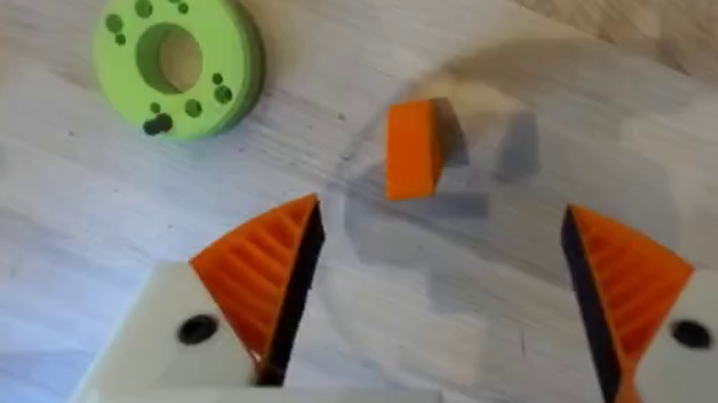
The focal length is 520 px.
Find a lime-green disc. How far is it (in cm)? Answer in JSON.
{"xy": [168, 2], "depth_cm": 27.3}
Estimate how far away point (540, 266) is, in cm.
30.9
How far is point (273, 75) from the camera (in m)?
0.297
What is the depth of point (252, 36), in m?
0.283
